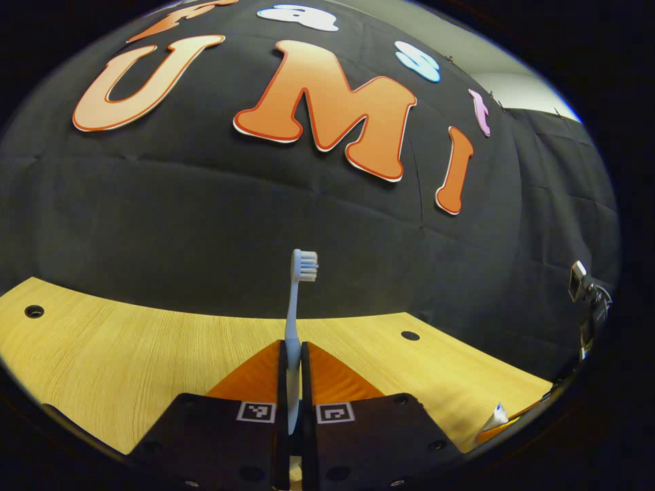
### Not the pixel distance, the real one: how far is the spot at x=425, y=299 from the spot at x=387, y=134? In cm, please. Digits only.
61.3

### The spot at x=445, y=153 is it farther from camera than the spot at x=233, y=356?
Yep

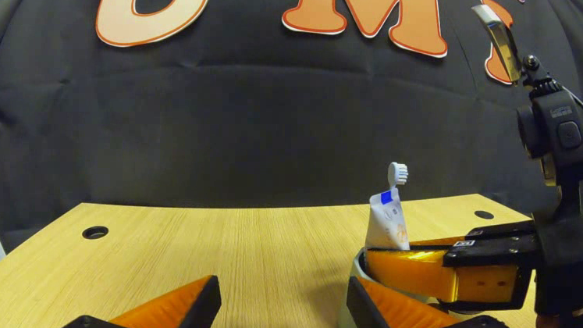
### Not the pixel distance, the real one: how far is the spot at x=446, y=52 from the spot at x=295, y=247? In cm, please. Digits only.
57.8

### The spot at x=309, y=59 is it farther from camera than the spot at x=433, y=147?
Nope

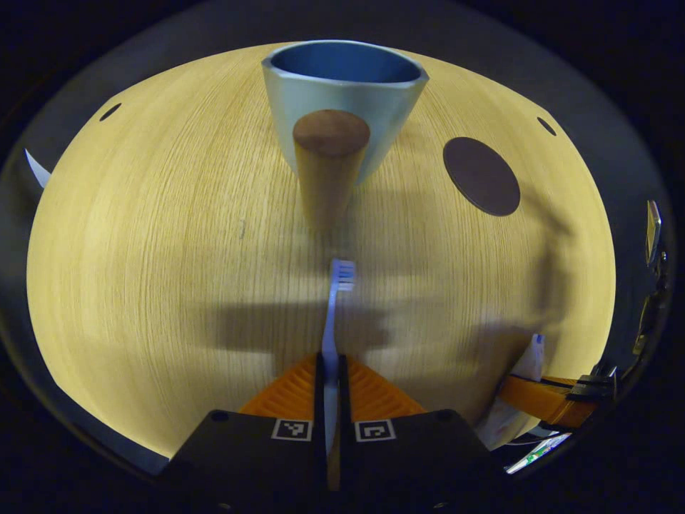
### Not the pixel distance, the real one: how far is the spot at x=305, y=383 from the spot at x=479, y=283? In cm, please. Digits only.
17.2

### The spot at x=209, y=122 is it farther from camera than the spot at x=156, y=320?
Yep

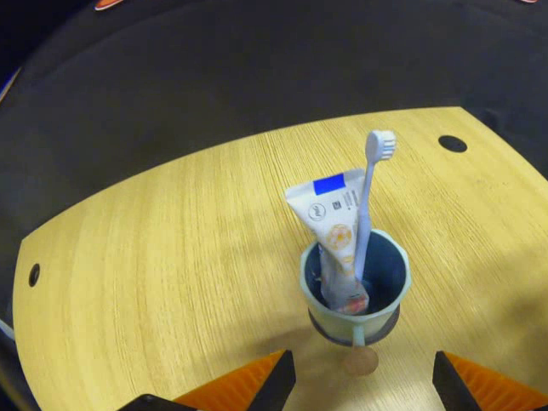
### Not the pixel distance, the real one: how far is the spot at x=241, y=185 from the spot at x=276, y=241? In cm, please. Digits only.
13.0

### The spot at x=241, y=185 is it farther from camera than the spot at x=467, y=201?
Yep

